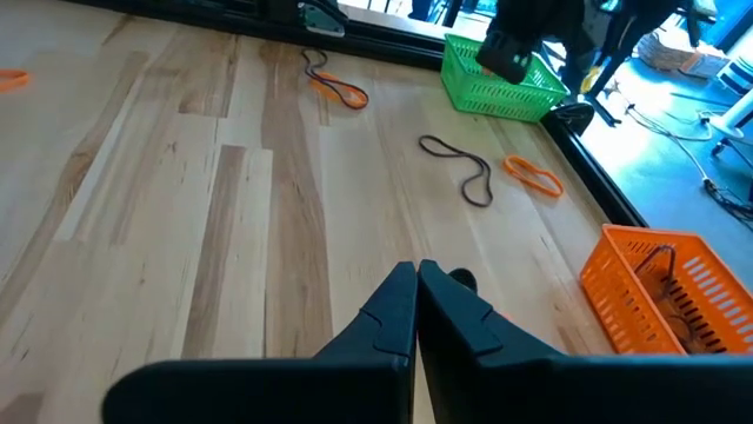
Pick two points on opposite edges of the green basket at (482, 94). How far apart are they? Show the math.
True span ≈ 16.2 cm
Opposite edges: (441, 69), (561, 98)
Span in the image = √((561 - 441)² + (98 - 69)²) = 123 px
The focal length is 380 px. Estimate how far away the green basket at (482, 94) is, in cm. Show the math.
Distance from the camera = focal length × true span / span in the image = 380 × 16.2 / 123 = 50.0 cm
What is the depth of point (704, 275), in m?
0.33
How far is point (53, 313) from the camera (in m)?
0.21
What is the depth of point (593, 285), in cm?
32.3
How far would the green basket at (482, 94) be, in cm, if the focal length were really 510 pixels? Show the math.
Distance from the camera = focal length × true span / span in the image = 510 × 16.2 / 123 = 67.2 cm
